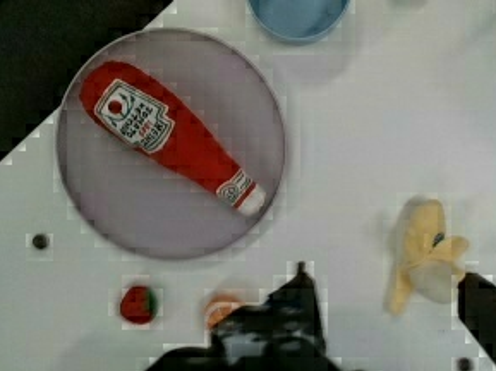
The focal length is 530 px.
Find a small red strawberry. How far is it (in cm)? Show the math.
Position in the image: (138, 304)
Edge pixels: (119, 304), (157, 304)
Size in the image = 157 − 119 = 38 px
True size ≈ 4.0 cm
Distance = focal length × true size ÷ size in the image = 530 × 4.0 ÷ 38 = 55.8 cm
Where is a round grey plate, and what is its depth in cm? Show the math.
Position in the image: (105, 206)
Edge pixels: (171, 28), (171, 258)
Size in the image = 258 − 28 = 230 px
True size ≈ 25.4 cm
Distance = focal length × true size ÷ size in the image = 530 × 25.4 ÷ 230 = 58.5 cm
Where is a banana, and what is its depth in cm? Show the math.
Position in the image: (423, 253)
Edge pixels: (404, 254), (462, 268)
Size in the image = √((462 − 404)² + (268 − 254)²) = 60 px
True size ≈ 6.4 cm
Distance = focal length × true size ÷ size in the image = 530 × 6.4 ÷ 60 = 56.5 cm
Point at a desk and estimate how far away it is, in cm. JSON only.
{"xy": [448, 129], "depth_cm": 60.4}
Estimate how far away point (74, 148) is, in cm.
58.7
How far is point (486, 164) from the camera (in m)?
0.61
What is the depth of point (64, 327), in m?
0.58
